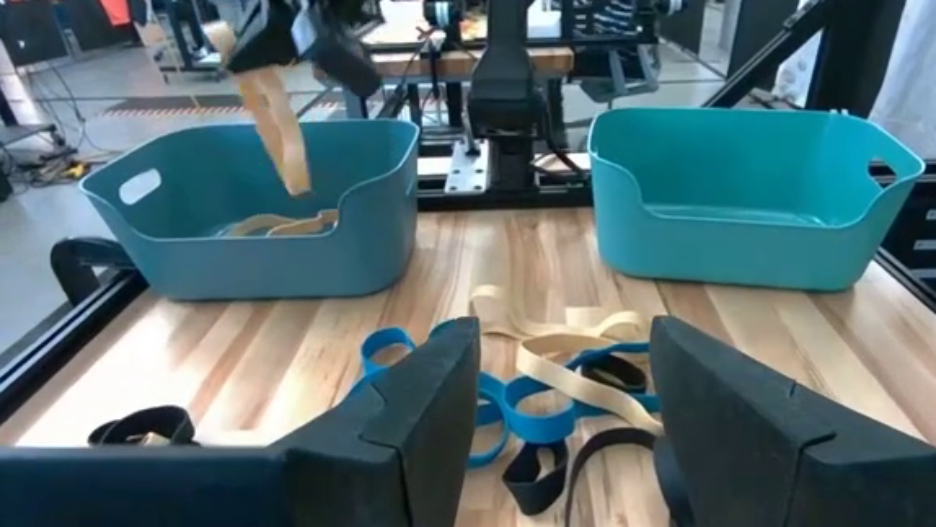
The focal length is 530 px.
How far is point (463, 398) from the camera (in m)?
0.087
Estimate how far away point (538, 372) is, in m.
0.362
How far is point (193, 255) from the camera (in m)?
0.452
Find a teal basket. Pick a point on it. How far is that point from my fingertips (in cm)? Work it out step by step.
Where the fingertips would meet: pixel (572, 344), depth ≈ 11.0 cm
Teal basket: pixel (739, 198), depth ≈ 62.4 cm
Ahead = object depth - fingertip depth = 62.4 - 11.0 = 51.4 cm
Right of the fingertips ≈ 24.5 cm
Down from the fingertips ≈ -8.2 cm
Total distance = sqrt(ahead^2 + right^2 + down^2) = sqrt(51.4^2 + 24.5^2 + (-8.2)^2) = 57.5 cm
